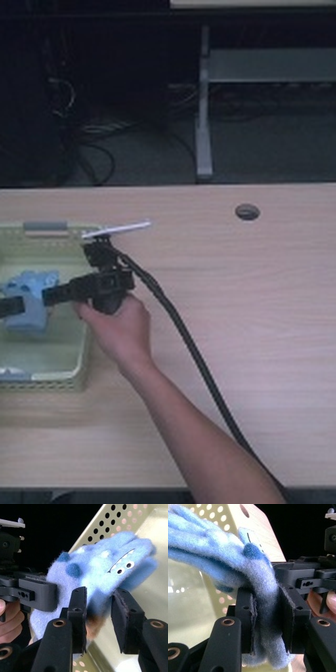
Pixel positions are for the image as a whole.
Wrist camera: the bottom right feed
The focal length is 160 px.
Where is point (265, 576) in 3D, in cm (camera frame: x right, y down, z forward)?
(0.7, -0.6, 8.2)

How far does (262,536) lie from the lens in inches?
22.09

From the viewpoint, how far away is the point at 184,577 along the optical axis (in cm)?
21.7

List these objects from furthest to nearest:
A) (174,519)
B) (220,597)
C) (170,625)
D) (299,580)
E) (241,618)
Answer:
(220,597) → (170,625) → (299,580) → (174,519) → (241,618)

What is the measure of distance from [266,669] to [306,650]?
147mm

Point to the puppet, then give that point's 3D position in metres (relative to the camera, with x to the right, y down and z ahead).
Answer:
[206,550], at (-0.024, -0.020, 0.085)

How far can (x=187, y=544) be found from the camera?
8.2cm

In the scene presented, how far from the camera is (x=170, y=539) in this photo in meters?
0.08

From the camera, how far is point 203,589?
0.779 feet

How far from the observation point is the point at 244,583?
91 mm

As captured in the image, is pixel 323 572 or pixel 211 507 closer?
pixel 323 572

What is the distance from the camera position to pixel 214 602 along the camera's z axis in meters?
0.23

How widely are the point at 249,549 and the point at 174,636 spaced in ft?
0.48

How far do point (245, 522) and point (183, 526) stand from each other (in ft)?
1.38

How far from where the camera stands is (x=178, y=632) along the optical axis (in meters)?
0.18

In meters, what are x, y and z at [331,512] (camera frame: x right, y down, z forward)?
(0.106, -0.101, 0.213)
